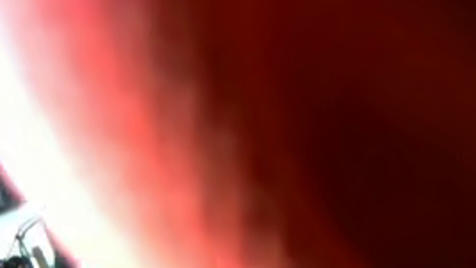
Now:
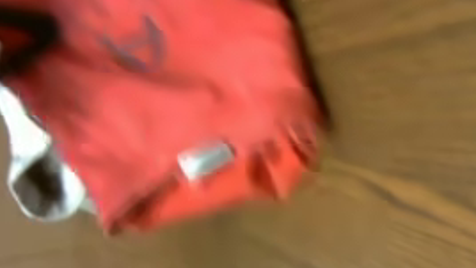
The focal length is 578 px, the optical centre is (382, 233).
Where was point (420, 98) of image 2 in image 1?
out of view
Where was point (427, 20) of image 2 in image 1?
out of view
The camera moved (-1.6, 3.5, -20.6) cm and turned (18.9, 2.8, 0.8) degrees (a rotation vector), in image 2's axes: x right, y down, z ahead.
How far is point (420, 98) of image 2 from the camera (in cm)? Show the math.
In image 1: out of view, so can't triangulate
Depth ≈ 28.5 cm
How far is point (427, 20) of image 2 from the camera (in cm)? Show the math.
In image 1: out of view, so can't triangulate
Depth ≈ 27.4 cm
